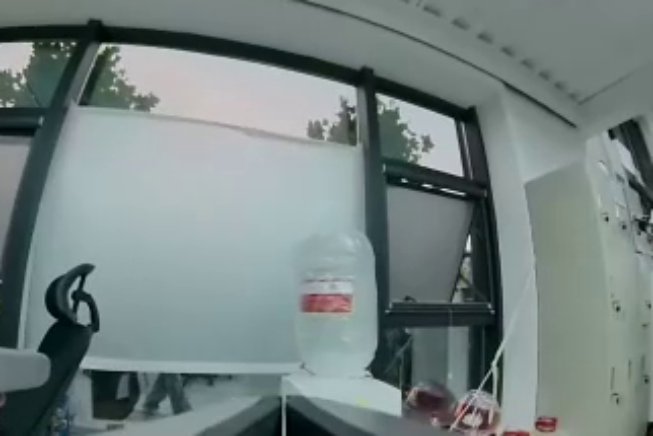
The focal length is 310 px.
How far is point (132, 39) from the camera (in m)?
1.491
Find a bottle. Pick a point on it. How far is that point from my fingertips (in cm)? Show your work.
Where the fingertips would meet: at (264, 391), depth ≈ 10.7 cm
Bottle: at (333, 264), depth ≈ 89.6 cm
Ahead = object depth − fingertip depth = 89.6 − 10.7 = 78.9 cm
Right of the fingertips ≈ 15.4 cm
Down from the fingertips ≈ -0.2 cm
Total distance = √(ahead² + right² + down²) = √(78.9² + 15.4² + (-0.2)²) = 80.4 cm
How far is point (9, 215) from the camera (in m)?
1.166
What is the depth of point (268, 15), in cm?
147.6
